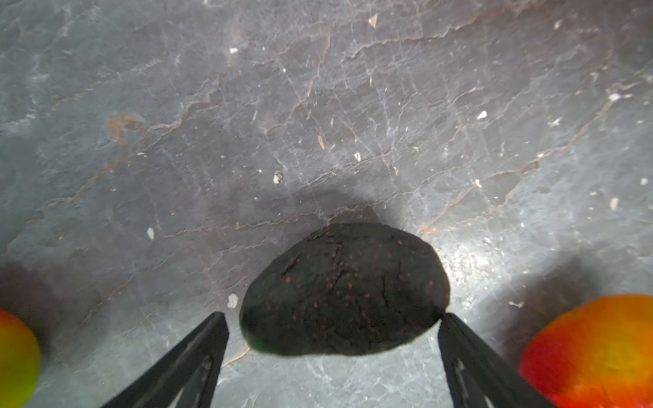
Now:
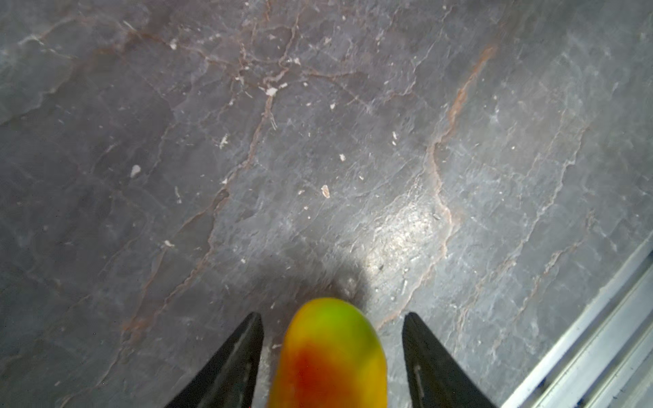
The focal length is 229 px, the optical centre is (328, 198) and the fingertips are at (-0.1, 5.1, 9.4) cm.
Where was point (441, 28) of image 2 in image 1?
out of view
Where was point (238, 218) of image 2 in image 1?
[535, 189]
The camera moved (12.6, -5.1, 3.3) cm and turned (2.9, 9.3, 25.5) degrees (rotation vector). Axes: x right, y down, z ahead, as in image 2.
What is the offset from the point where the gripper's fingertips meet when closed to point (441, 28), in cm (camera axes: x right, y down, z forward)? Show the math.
In image 1: out of view, so can't triangulate
Depth ≈ 13.2 cm
Right of the camera ≈ 6.5 cm
Down from the camera ≈ -9.2 cm
Offset = (right, down, depth) - fingertips = (6.5, -9.2, 13.2) - (-0.1, 5.1, 9.4) = (6.6, -14.3, 3.8) cm
If I closed now, would that point be between the fingertips? no
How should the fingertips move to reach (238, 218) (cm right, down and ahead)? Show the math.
In image 1: (535, 189)
Lens distortion: small
Corrected for the turn = (535, 189) rotated by (-2.9, -9.3, -25.5) degrees = (457, 131)
Shift in x = 457 - 238 = 219 px
Pixels from centre = 457 - 328 = 129 px
Depth = (focal length * move right - pixels from centre * move ahead) / shift = (229 * 12.6 - 129 * 3.3) / 219 = (2885.4 - 425.7) / 219 = 2459.7 / 219 = 11.2 cm
Right of the camera = (x - centre x) * depth / focal length = (238 - 328) * 11.2 / 229 = -4.4 cm
Down from the camera = (y - centre y) * depth / focal length = (218 - 198) * 11.2 / 229 = 1.0 cm
Offset = (right, down, depth) - fingertips = (-4.4, 1.0, 11.2) - (-0.1, 5.1, 9.4) = (-4.3, -4.1, 1.8) cm
If I closed now, would that point be between the fingertips? no
